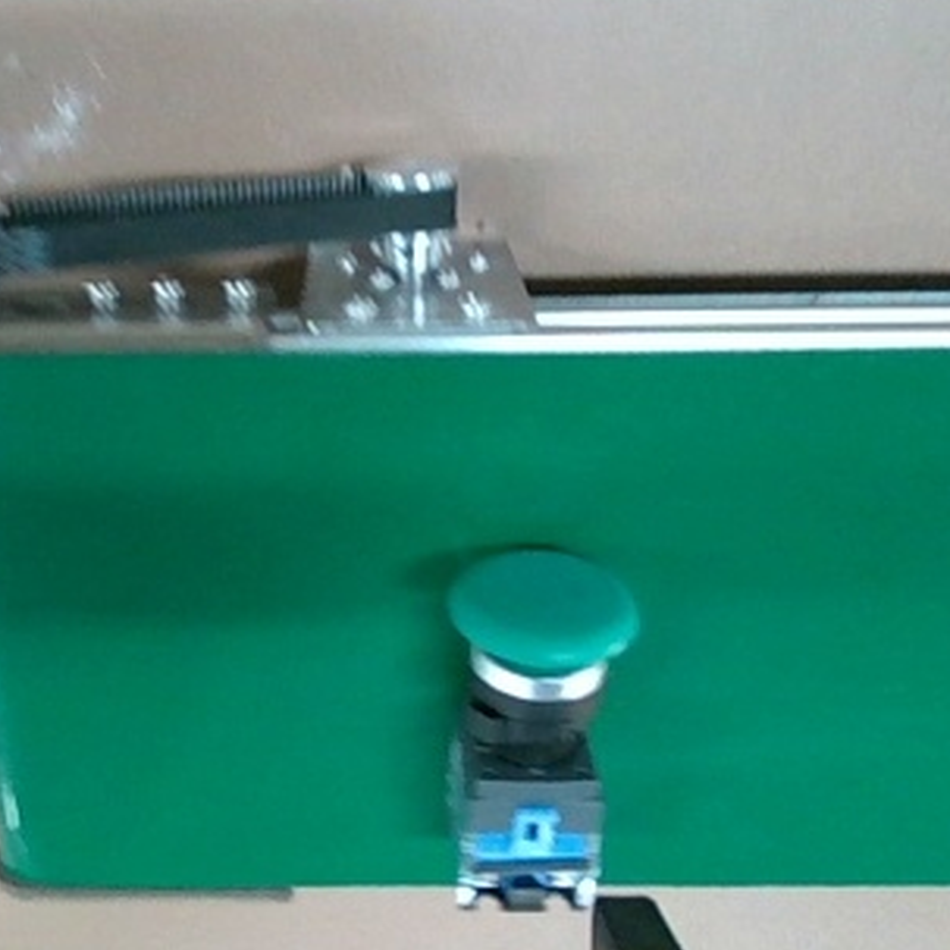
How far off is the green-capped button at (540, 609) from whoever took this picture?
263 mm or so.
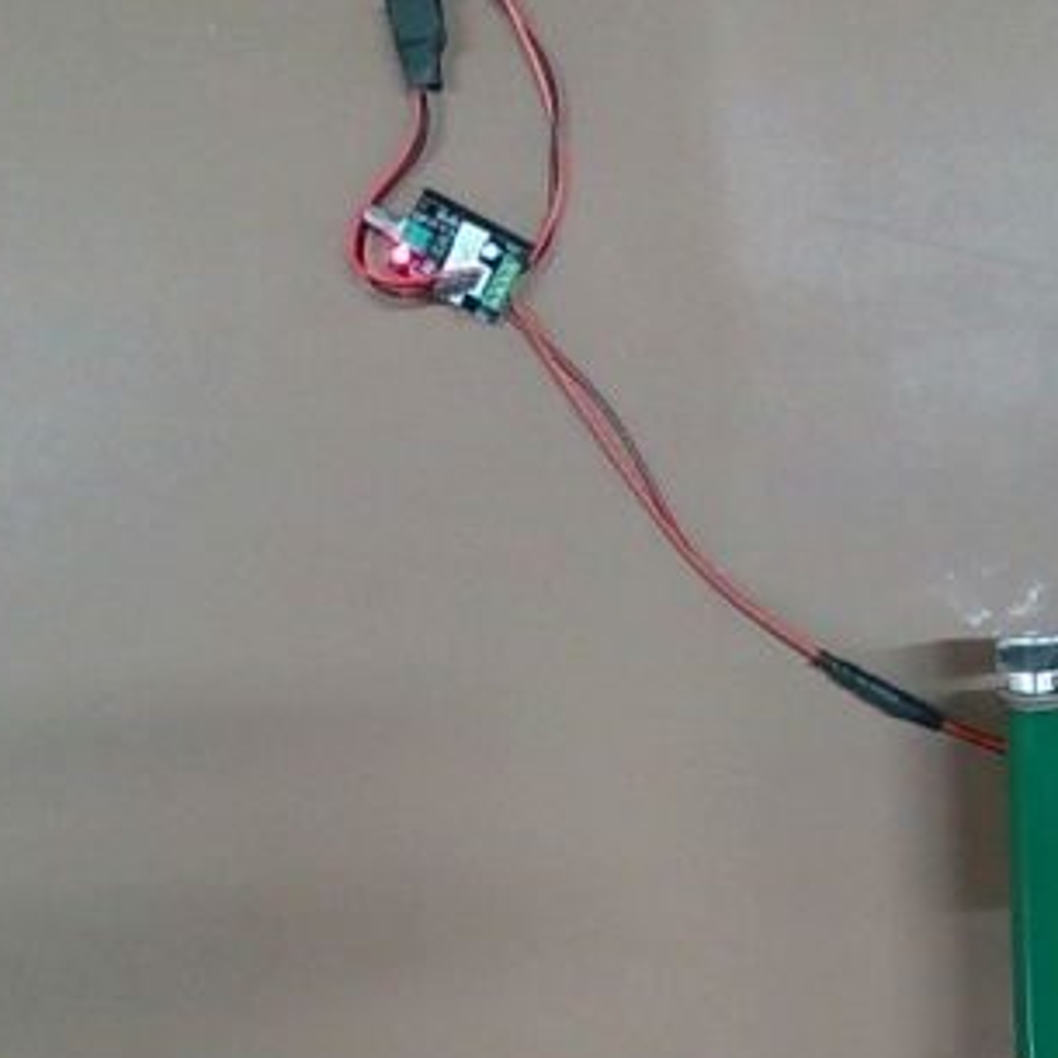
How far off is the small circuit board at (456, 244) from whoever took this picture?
525 mm or so.
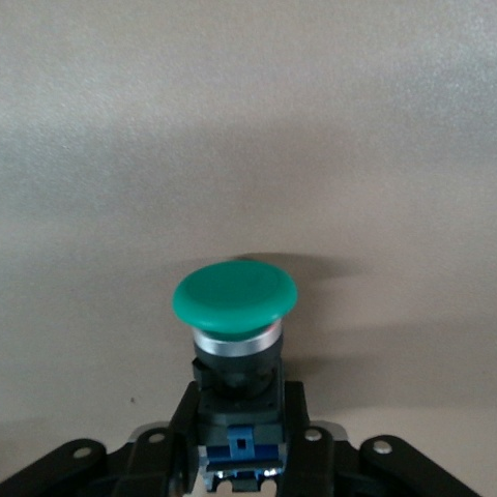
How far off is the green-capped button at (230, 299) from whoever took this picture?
126 mm or so.
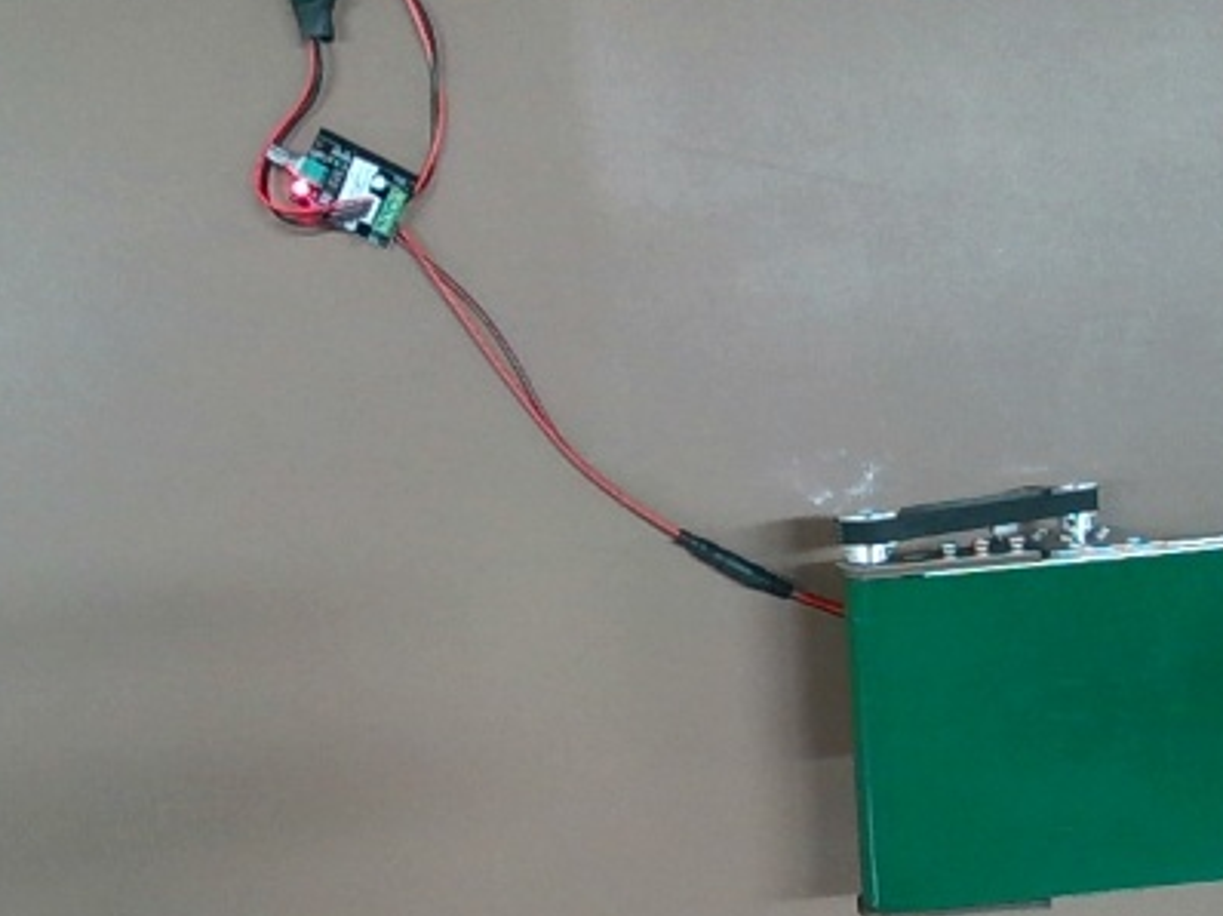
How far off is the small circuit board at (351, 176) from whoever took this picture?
526 mm or so.
